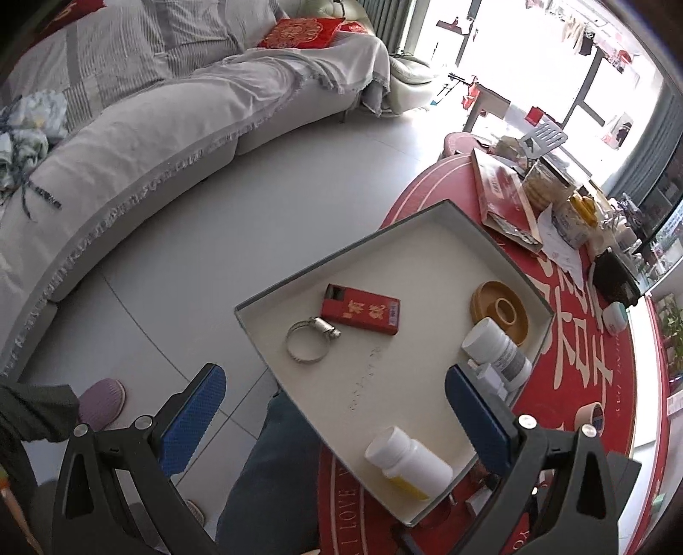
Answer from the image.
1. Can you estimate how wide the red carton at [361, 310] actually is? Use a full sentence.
Width-wise, the red carton at [361, 310] comes in at 3.4 cm.
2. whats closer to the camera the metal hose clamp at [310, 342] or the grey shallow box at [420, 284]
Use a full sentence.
Of the two, the metal hose clamp at [310, 342] and the grey shallow box at [420, 284], the one nearest the camera is the metal hose clamp.
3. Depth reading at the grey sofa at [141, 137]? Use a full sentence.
Looking through the camera, the grey sofa at [141, 137] is about 42.8 cm away.
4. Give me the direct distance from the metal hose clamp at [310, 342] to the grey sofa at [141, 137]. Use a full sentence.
Measured point to point, the metal hose clamp at [310, 342] and the grey sofa at [141, 137] are 65.7 cm apart.
